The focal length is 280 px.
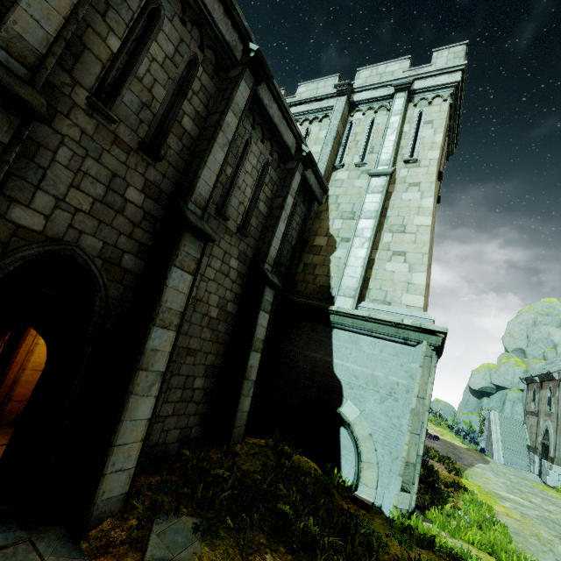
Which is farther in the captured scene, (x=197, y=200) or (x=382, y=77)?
(x=382, y=77)

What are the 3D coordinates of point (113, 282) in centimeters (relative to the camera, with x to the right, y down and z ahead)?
(-301, 4, 505)

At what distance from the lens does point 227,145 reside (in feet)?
21.4

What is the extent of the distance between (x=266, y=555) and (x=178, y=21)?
976 centimetres

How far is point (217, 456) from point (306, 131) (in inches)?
552

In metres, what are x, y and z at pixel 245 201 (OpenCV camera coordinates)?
(-1.00, -2.28, 8.07)

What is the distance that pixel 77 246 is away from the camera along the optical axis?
14.7 feet

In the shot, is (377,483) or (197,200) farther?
(377,483)

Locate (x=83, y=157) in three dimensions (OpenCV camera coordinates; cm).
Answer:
(-317, -198, 451)

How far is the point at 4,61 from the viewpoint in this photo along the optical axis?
10.9 ft

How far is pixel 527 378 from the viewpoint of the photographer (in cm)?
2623

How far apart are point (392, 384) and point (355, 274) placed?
3480 millimetres

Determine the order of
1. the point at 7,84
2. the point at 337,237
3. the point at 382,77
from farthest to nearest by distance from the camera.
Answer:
the point at 382,77
the point at 337,237
the point at 7,84

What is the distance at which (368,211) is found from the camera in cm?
1012

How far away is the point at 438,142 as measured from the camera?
10.5 meters

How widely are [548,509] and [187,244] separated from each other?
1982cm

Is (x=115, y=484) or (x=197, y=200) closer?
(x=115, y=484)

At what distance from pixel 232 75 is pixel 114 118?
3339 millimetres

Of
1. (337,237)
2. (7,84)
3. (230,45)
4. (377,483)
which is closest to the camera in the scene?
(7,84)

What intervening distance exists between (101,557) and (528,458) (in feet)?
103

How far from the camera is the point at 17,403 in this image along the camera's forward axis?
6.37 m

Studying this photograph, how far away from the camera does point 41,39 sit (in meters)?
3.58

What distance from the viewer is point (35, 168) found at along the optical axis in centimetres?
399
